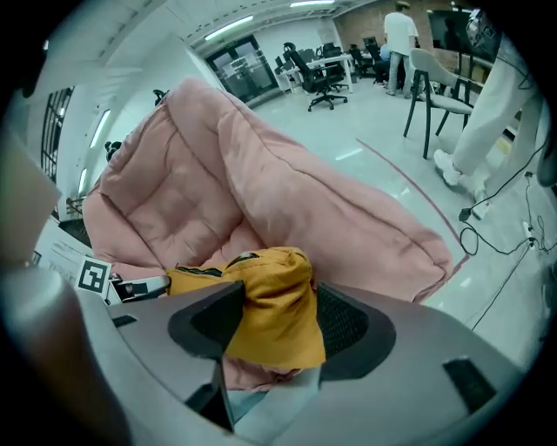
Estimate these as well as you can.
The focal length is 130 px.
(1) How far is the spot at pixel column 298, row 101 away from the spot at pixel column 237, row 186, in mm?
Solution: approx. 3162 mm
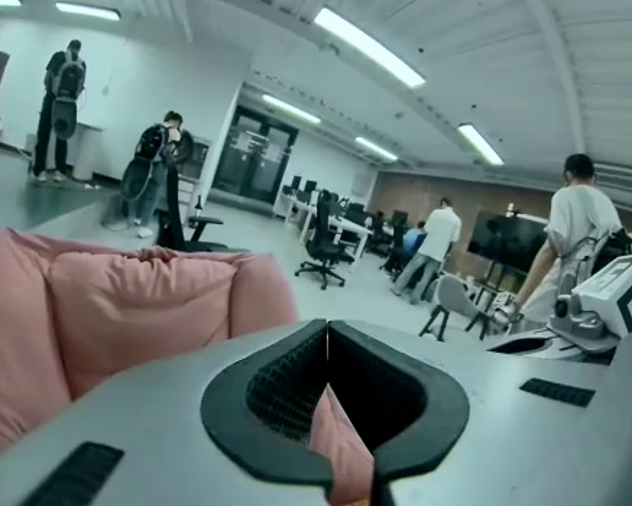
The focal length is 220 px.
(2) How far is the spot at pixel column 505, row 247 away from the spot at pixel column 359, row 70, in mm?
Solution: approx. 3189 mm
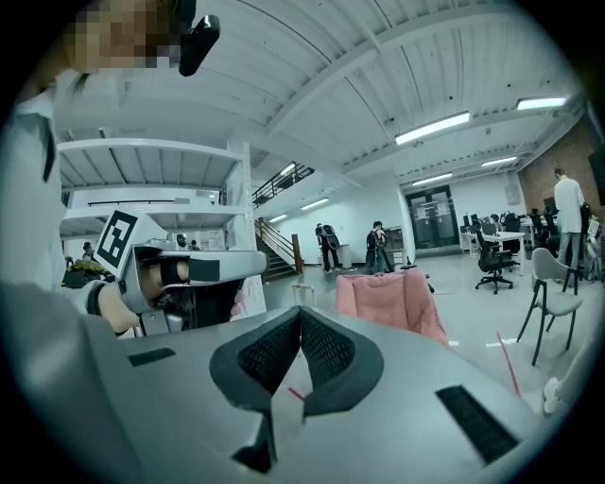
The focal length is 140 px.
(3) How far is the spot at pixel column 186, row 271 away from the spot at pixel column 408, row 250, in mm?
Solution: approx. 4427 mm
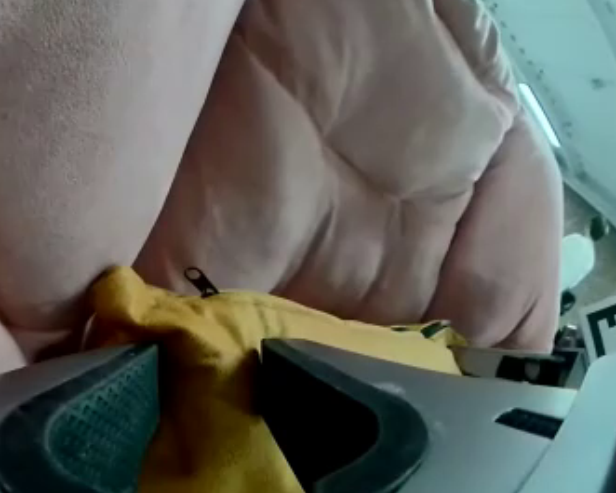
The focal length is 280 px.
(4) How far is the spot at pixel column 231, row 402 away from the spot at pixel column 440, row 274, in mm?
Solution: approx. 312 mm
